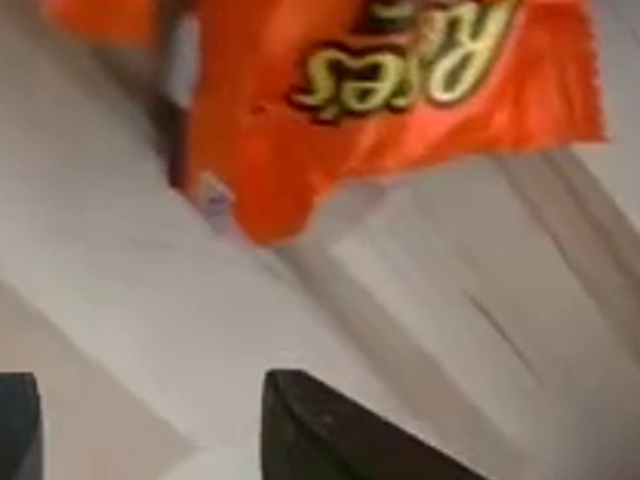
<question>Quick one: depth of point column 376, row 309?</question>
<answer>20 cm.</answer>
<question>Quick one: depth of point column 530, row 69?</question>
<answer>17 cm.</answer>
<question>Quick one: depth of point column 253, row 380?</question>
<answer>19 cm.</answer>
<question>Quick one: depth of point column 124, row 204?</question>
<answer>17 cm.</answer>
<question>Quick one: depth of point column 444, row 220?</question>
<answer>19 cm.</answer>
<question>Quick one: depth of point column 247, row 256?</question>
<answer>18 cm.</answer>
